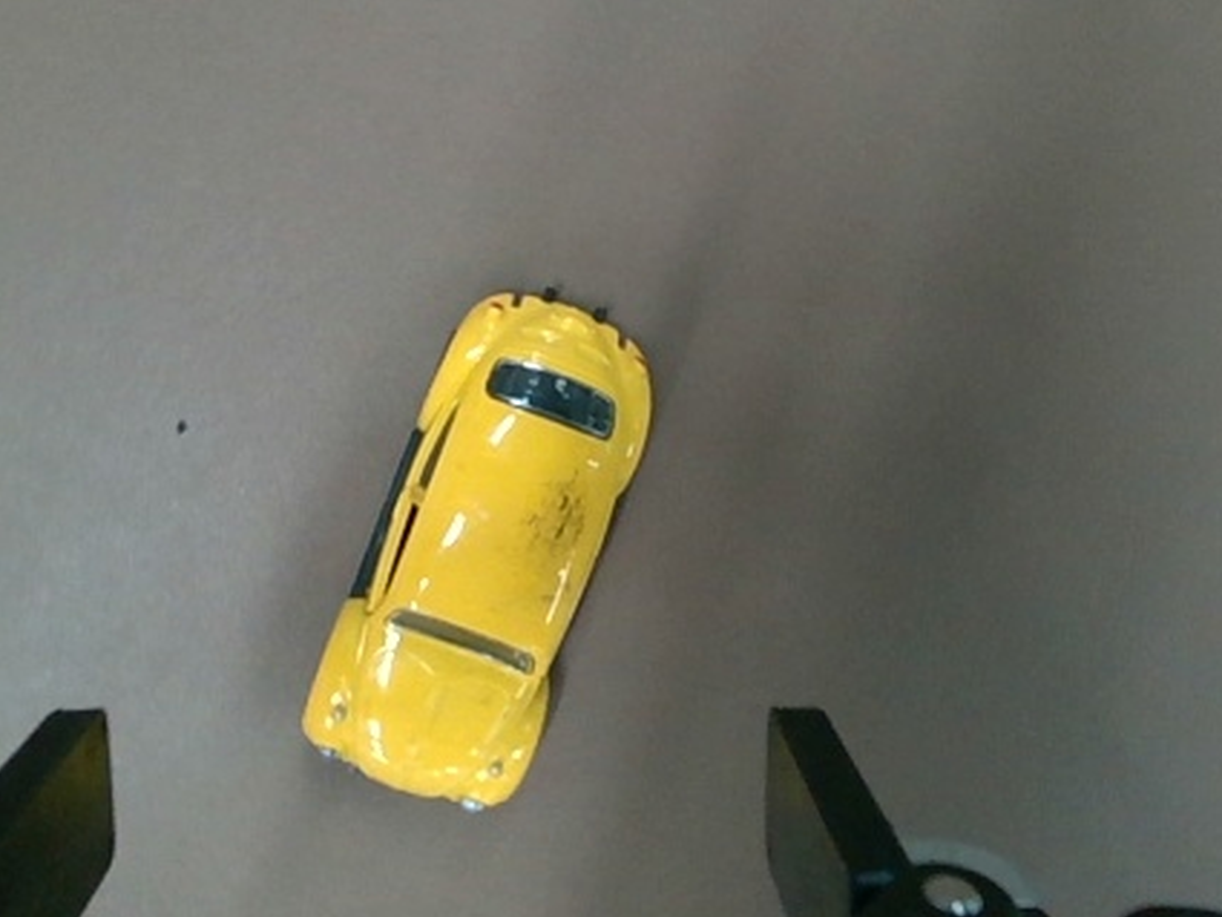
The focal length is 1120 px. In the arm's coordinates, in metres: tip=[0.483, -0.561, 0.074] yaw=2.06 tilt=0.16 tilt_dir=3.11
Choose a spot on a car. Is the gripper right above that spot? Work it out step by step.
Car: pixel (481, 538)
Spot straight below the gripper: (438, 638)
Gap right in the picture ≈ 0.009 m
Gap up in the picture ≈ 0.019 m
Picture right, in the arm's axes = (cos(yaw), sin(yaw)) = (cos(2.06), sin(2.06)) = (-0.470, 0.883)
Picture up, in the arm's axes = (-sin(yaw), cos(yaw)) = (-0.883, -0.470)
Move = gap right * picture right + gap up * picture up = 0.009 * (-0.470, 0.883) + 0.019 * (-0.883, -0.470) = (-0.021, -0.001) m
Goal = tip + move = (0.483, -0.561) + (-0.021, -0.001) = (0.462, -0.562) m
Distance to move = sqrt((-0.021)^2 + (-0.001)^2) = 0.021 m
Lined up (within 0.02 m)? 0.021 >= 0.02, so no
